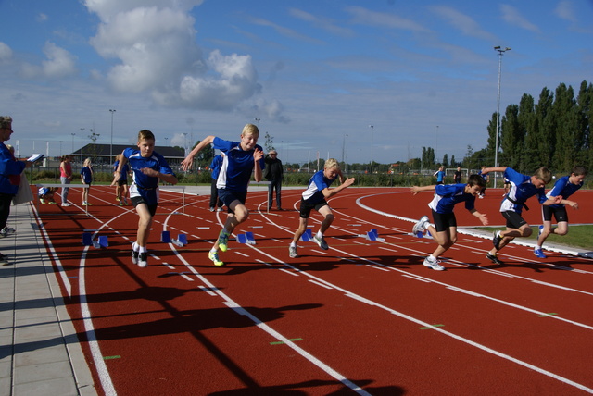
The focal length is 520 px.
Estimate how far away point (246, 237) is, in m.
10.555
